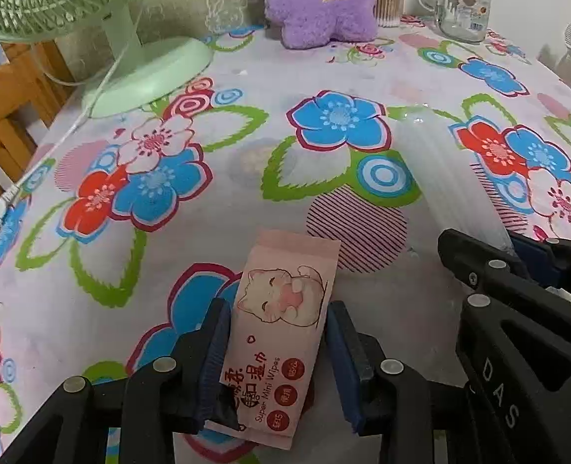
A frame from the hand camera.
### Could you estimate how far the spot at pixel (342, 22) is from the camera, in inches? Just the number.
11.2

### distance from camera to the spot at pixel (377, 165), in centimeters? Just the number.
18.6

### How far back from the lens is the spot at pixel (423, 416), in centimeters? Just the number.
5.6

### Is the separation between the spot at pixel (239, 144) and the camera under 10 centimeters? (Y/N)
N

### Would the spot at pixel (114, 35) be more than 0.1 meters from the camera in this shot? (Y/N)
Y

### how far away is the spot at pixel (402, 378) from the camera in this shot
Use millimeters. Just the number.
69

